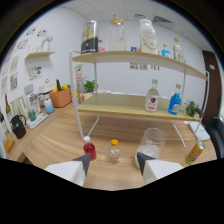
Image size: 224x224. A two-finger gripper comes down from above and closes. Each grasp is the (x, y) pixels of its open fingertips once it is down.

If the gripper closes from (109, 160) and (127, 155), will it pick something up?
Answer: No

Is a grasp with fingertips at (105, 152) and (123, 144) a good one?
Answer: No

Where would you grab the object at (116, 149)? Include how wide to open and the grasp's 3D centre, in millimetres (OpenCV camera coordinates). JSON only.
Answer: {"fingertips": [[107, 149], [122, 149]], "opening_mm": 43, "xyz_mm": [7, 107, 238]}

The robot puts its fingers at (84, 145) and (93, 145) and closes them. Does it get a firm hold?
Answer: Yes

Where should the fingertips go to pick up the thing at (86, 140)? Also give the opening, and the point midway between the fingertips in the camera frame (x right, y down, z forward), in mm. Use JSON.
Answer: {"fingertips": [[84, 147], [93, 143]], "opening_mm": 31, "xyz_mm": [-72, 101, 250]}

